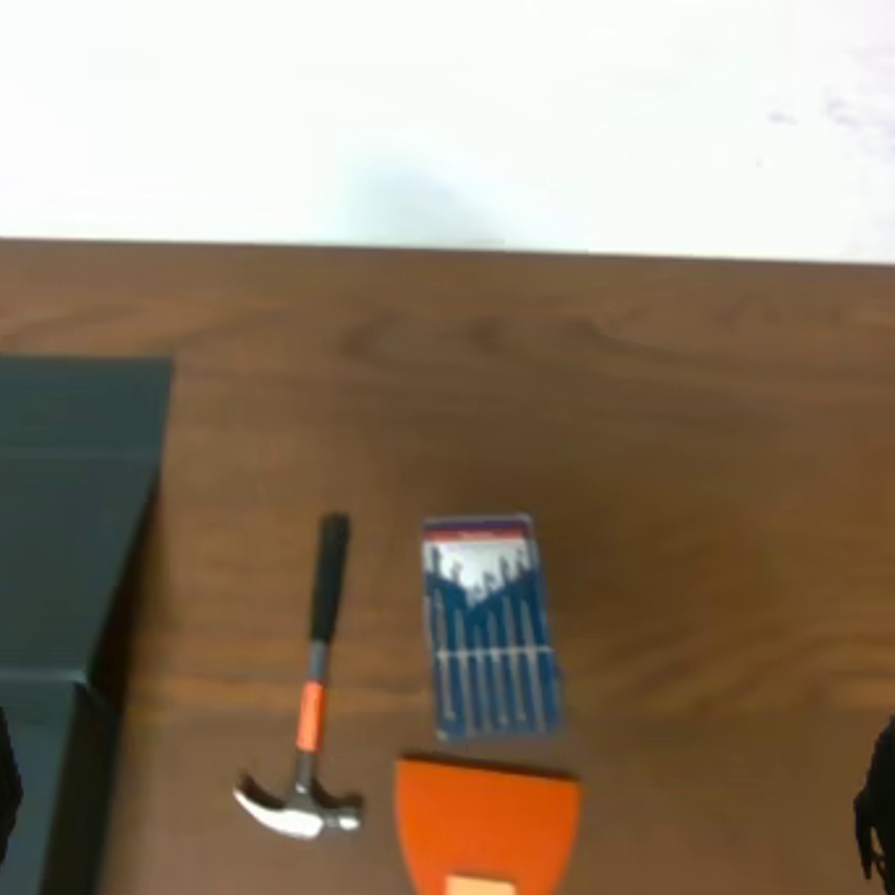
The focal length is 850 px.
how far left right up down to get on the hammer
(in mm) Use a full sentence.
To line the gripper up with the hammer, it should move 56 mm left and 272 mm down.
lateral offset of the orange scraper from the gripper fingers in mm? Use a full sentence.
The left/right displacement of the orange scraper relative to the tool tip is 37 mm right.
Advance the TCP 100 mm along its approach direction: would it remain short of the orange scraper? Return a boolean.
true
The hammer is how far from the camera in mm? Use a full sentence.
The estimated depth of the hammer from the camera is 436 mm.
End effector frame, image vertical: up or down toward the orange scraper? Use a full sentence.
In the gripper's camera frame, the direction toward the orange scraper is down.
